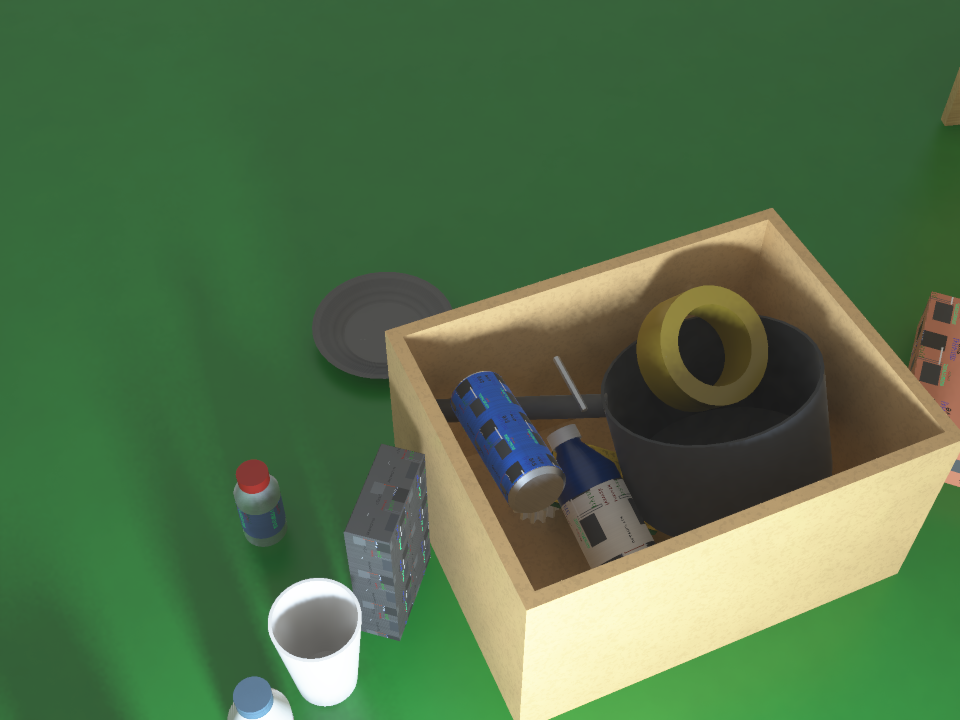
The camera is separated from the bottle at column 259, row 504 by 115 cm.
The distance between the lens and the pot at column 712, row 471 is 105 cm.
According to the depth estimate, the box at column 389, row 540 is 101 cm from the camera.
